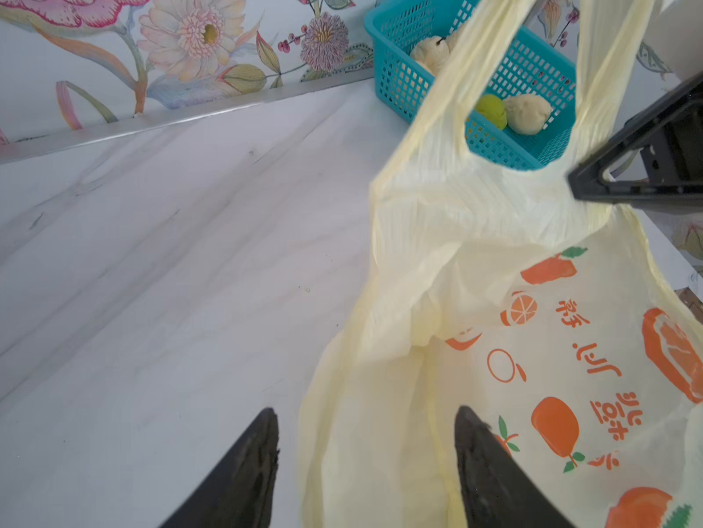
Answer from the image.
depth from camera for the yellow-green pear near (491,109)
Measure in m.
About 0.444 meters
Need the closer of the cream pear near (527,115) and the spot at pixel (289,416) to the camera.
The spot at pixel (289,416)
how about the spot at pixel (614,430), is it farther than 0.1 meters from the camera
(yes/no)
Yes
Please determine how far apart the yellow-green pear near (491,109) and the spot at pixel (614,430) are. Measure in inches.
About 16.4 inches
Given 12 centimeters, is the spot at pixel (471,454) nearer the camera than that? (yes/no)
Yes
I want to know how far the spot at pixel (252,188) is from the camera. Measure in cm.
About 39.0 centimeters
